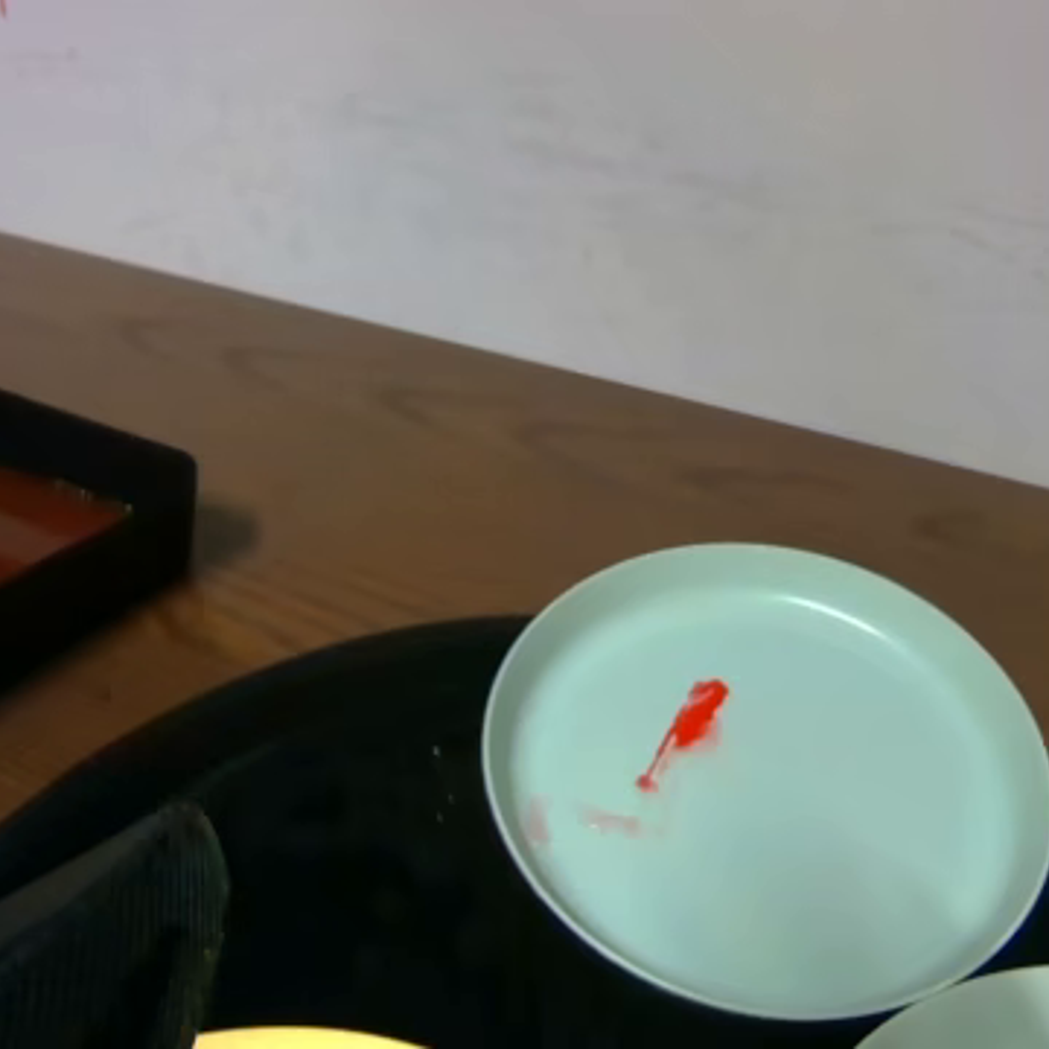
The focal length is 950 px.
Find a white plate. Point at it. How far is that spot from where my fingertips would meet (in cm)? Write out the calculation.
Where the fingertips would meet: pixel (659, 867), depth ≈ 9.5 cm
White plate: pixel (808, 884), depth ≈ 28.9 cm
Ahead = object depth − fingertip depth = 28.9 − 9.5 = 19.4 cm
Right of the fingertips ≈ 4.5 cm
Down from the fingertips ≈ 7.6 cm
Total distance = √(ahead² + right² + down²) = √(19.4² + 4.5² + 7.6²) = 21.3 cm
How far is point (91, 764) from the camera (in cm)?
29.0
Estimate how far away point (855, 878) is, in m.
0.291
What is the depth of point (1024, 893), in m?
0.274
